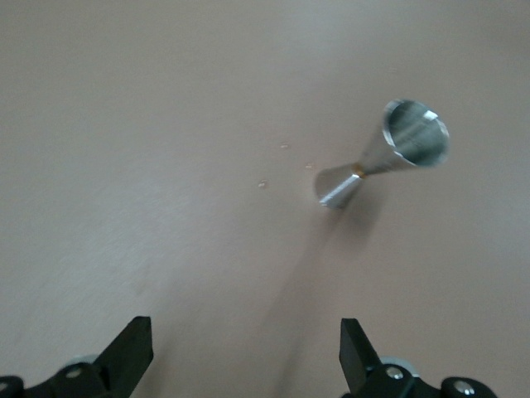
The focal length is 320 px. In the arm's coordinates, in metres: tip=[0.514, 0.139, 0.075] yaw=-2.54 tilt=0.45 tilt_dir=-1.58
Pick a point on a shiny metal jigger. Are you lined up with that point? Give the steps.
Shiny metal jigger: at (412, 138)
Going straight down, the gripper lands at: (224, 314)
Gap right in the image ≈ 0.117 m
Gap up in the image ≈ 0.117 m
Image right, in the arm's axes = (cos(yaw), sin(yaw)) = (cos(-2.54), sin(-2.54)) = (-0.824, -0.566)
Image up, in the arm's axes = (-sin(yaw), cos(yaw)) = (0.566, -0.824)
Move = gap right × image right + gap up × image up = 0.117 × (-0.824, -0.566) + 0.117 × (0.566, -0.824) = (-0.030, -0.163) m
New position = tip + move = (0.514, 0.139) + (-0.030, -0.163) = (0.484, -0.024) m
Distance to move = √((-0.030)² + (-0.163)²) = 0.166 m
Lined up (within 0.02 m)? 0.166 ≥ 0.02, so no
